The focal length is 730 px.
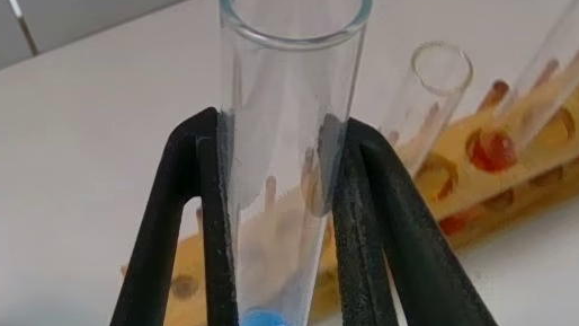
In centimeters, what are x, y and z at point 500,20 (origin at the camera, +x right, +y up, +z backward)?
(12.9, 8.8, -46.4)

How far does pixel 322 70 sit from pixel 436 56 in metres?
0.123

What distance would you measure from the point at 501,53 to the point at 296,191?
36.2 cm

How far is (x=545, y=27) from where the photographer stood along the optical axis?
1.519 feet

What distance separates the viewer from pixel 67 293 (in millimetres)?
371

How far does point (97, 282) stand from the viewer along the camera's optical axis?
375mm

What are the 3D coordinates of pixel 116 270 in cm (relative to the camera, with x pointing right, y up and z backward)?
(-9.2, -5.7, -37.8)

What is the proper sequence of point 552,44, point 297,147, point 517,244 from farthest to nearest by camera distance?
1. point 517,244
2. point 552,44
3. point 297,147

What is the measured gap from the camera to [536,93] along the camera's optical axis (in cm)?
27.2

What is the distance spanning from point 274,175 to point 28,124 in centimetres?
33.9

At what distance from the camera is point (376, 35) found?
0.456 metres

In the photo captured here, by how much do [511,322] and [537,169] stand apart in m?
0.094

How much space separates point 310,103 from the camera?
0.350ft

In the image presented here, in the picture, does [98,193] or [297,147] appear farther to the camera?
[98,193]

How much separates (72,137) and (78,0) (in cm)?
8.1

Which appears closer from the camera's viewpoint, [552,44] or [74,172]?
[552,44]

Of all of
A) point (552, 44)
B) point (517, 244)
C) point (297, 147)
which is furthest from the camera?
point (517, 244)

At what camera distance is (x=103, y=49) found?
1.460 ft

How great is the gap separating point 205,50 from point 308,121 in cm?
34.8

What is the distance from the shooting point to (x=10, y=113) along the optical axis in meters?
0.422

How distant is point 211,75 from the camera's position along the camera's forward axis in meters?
0.438

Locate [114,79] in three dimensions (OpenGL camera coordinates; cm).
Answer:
(-10.7, 5.1, -43.5)
